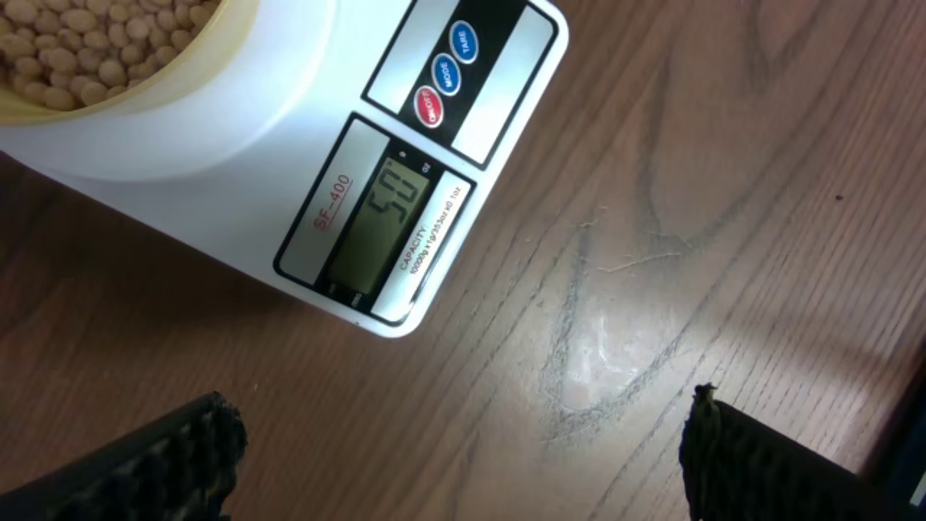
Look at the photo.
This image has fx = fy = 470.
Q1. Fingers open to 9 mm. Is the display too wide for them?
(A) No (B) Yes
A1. (B)

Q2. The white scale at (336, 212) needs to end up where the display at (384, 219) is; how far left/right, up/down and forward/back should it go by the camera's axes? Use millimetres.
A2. 17 mm right; 2 mm down; 5 mm forward

